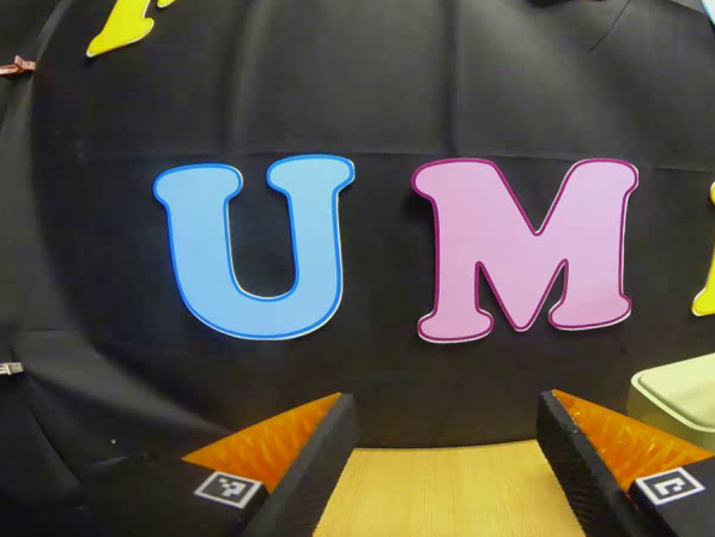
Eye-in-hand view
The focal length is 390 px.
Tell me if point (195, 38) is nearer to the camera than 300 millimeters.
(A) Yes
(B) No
(B)
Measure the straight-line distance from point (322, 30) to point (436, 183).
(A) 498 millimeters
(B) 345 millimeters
(B)
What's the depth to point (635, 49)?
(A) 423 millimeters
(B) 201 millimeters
(A)
